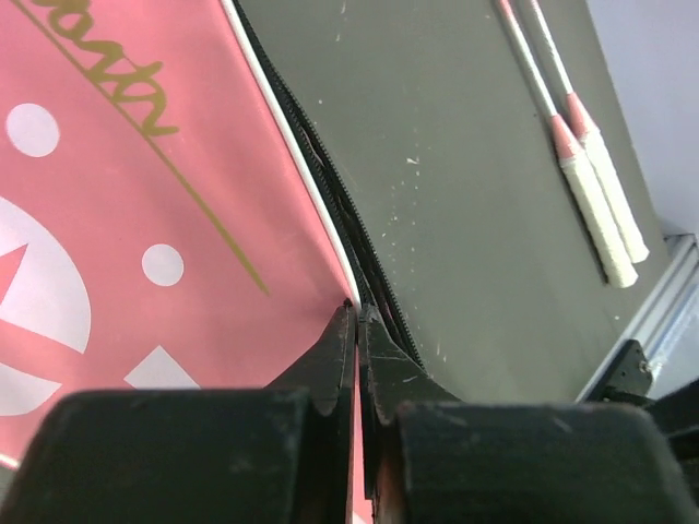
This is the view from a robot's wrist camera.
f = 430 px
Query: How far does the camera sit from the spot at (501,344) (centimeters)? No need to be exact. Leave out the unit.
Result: 39
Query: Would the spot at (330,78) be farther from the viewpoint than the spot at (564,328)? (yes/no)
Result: no
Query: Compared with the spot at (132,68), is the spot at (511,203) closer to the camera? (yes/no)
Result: no
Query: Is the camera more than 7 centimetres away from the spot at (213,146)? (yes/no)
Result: yes
